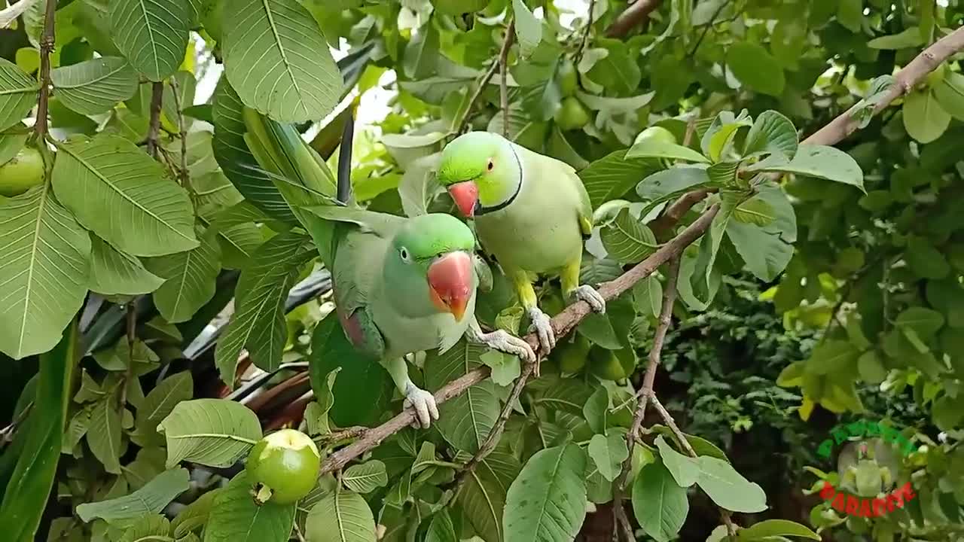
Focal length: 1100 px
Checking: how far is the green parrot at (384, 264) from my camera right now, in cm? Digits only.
67.1
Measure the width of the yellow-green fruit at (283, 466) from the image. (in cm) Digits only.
4.5
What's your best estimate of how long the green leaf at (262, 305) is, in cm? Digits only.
12.1
